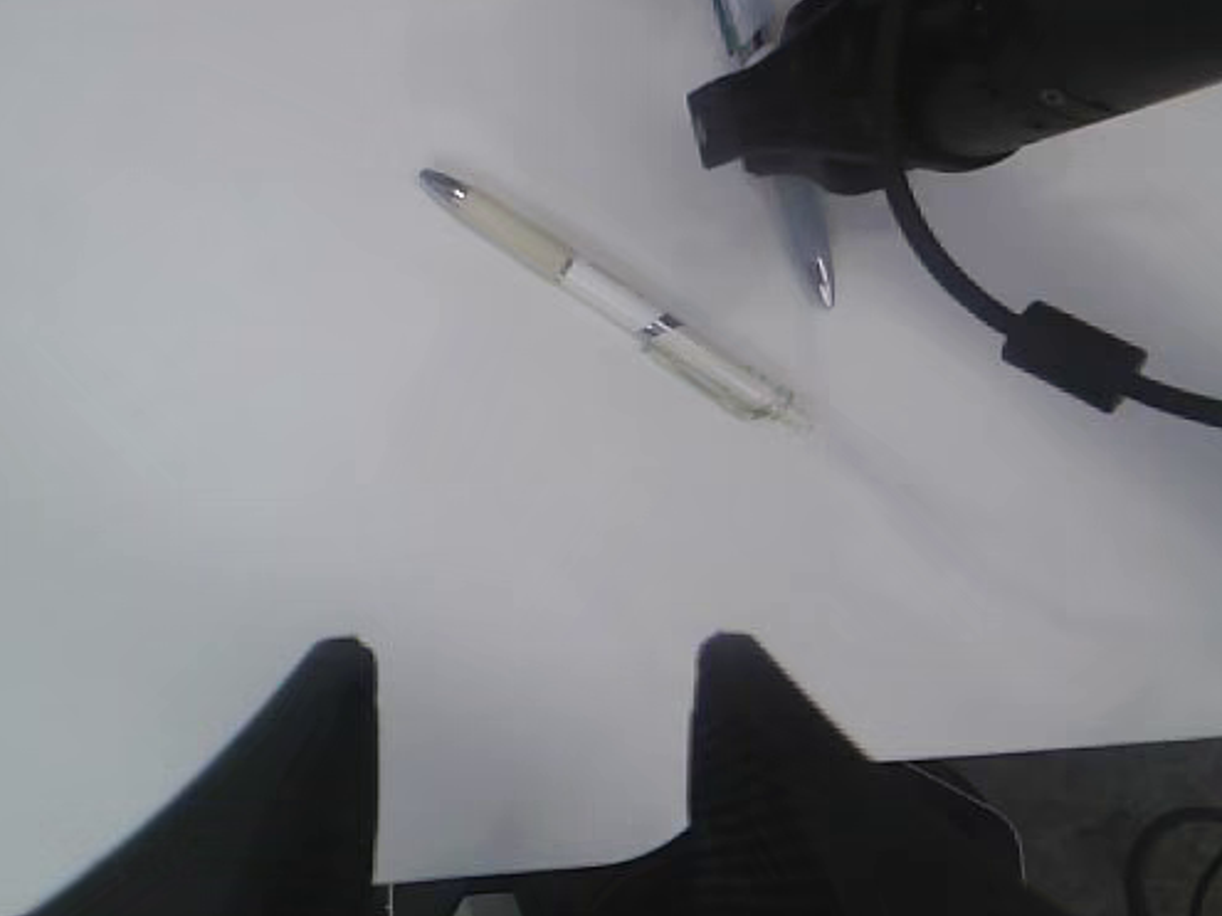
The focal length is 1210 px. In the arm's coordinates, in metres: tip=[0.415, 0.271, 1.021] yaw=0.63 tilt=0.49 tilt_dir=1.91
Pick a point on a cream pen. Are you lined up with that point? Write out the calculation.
Cream pen: pixel (598, 297)
Spot straight below the gripper: (399, 592)
Error right in the picture ≈ 0.061 m
Error up in the picture ≈ 0.092 m
Picture right, in the arm's axes = (cos(yaw), sin(yaw)) = (cos(0.63), sin(0.63)) = (0.808, 0.589)
Picture up, in the arm's axes = (-sin(yaw), cos(yaw)) = (-0.589, 0.808)
Move = error right × picture right + error up × picture up = 0.061 × (0.808, 0.589) + 0.092 × (-0.589, 0.808) = (-0.005, 0.110) m
Target = tip + move = (0.415, 0.271) + (-0.005, 0.110) = (0.410, 0.381) m
Distance to move = √((-0.005)² + 0.110²) = 0.110 m
Lined up (within 0.02 m)? 0.110 ≥ 0.02, so no
